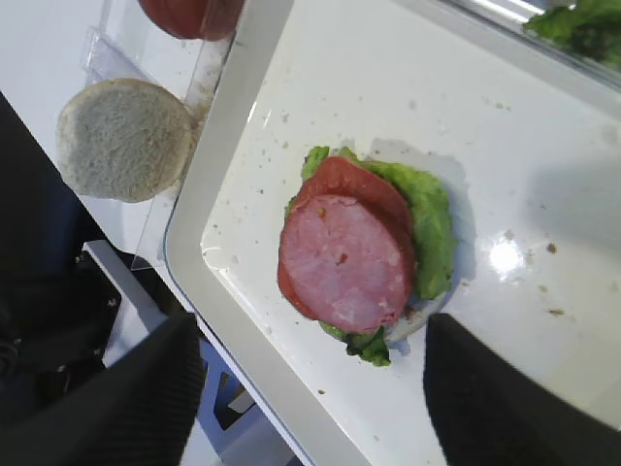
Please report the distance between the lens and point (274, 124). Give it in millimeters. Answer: 285 millimeters
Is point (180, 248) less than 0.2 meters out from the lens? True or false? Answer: False
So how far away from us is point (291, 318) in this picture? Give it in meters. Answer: 0.292 meters
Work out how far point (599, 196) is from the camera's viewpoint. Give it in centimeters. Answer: 18.0 centimeters
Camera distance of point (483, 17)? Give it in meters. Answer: 0.200 meters
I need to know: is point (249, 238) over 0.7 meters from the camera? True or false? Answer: False
